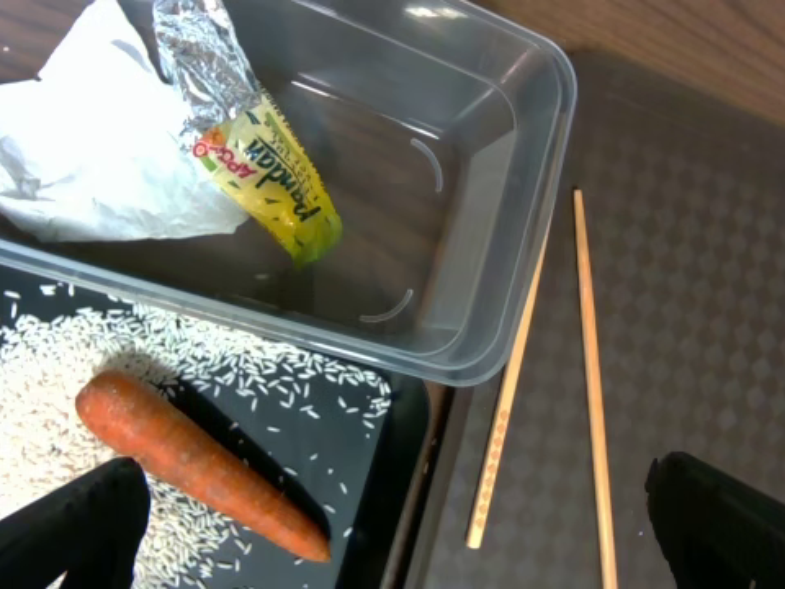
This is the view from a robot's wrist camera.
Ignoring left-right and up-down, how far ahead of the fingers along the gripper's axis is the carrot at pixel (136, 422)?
roughly 10.3 cm

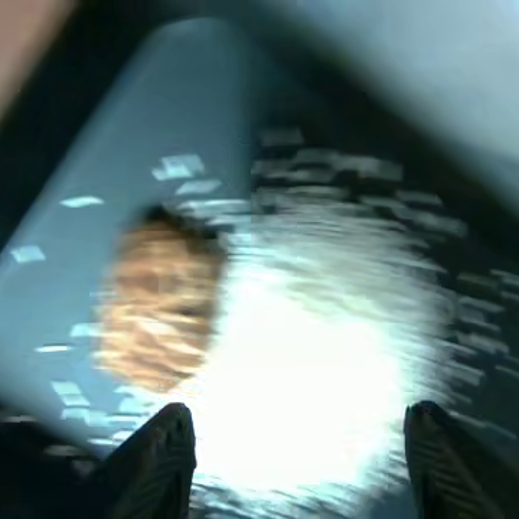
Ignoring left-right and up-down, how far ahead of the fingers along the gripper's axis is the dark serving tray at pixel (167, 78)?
roughly 9.9 cm

